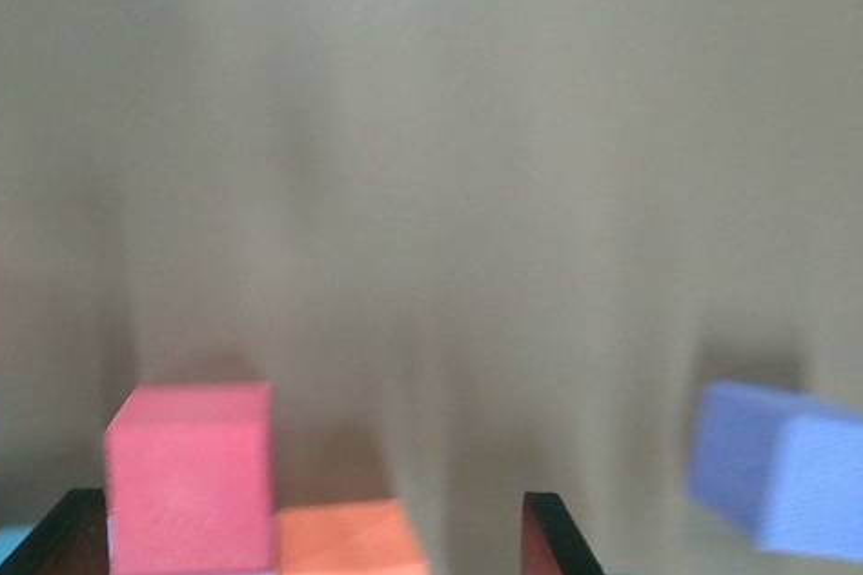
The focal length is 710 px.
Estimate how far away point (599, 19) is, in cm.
33.3
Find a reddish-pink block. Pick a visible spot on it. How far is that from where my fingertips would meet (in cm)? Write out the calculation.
Where the fingertips would meet: pixel (314, 532), depth ≈ 16.4 cm
Reddish-pink block: pixel (190, 481), depth ≈ 24.9 cm
Ahead = object depth − fingertip depth = 24.9 − 16.4 = 8.5 cm
Right of the fingertips ≈ -4.9 cm
Down from the fingertips ≈ 1.4 cm
Straight-line distance = √(ahead² + right² + down²) = √(8.5² + (-4.9)² + 1.4²) = 9.9 cm
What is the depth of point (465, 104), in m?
0.328
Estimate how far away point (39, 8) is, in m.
0.305
